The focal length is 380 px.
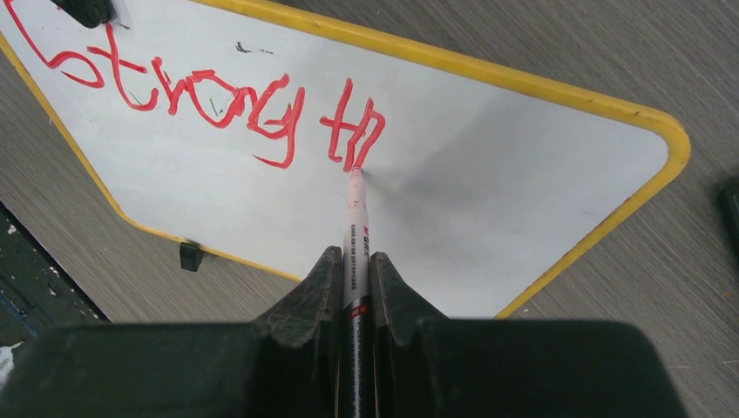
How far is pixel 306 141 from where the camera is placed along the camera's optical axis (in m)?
0.17

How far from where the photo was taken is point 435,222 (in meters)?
0.19

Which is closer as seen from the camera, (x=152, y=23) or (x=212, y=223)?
(x=152, y=23)

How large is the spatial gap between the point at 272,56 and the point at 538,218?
0.13m

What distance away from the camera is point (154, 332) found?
0.03 meters

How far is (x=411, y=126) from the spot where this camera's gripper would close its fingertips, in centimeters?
5.7

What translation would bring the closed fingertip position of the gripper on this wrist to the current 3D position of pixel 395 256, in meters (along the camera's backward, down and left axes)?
(-0.078, 0.008, -0.021)

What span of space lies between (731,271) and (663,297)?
0.05 meters

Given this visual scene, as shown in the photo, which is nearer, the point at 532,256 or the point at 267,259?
the point at 532,256

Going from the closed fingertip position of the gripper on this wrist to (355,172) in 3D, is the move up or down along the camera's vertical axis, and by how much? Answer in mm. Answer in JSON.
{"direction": "up", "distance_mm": 37}

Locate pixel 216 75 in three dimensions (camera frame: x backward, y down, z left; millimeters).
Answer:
(-159, -59, 63)

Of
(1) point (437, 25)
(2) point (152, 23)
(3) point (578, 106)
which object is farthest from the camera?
(1) point (437, 25)

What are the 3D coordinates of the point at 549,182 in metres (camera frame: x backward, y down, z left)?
(-0.152, -0.013, -0.075)

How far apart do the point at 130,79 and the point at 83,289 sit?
10.54 inches

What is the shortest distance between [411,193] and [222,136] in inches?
3.91

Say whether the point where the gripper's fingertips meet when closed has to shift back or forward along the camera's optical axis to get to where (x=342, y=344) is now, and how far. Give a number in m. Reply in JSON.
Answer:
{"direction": "back", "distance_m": 0.044}

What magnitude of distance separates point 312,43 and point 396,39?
30mm

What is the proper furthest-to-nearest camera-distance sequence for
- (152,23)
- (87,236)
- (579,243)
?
(87,236), (579,243), (152,23)

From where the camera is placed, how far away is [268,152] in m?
0.19

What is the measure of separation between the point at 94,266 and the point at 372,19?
1.090ft

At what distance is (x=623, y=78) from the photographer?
28.1cm

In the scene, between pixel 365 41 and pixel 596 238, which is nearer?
pixel 365 41

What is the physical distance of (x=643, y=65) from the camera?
0.914 feet

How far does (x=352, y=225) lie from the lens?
0.482ft

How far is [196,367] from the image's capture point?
0.105 feet

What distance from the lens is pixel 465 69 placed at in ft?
0.41

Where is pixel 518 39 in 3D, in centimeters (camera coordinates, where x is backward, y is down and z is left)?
(-28.7, -13.4, -11.8)
